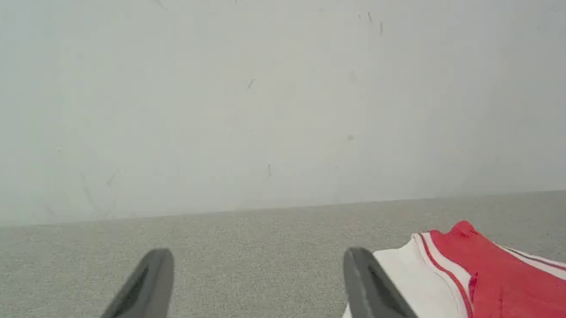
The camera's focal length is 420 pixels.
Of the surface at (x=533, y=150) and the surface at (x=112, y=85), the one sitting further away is the surface at (x=533, y=150).
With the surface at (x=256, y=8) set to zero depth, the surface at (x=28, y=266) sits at -20.6 centimetres.
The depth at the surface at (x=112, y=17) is 53.0 centimetres.
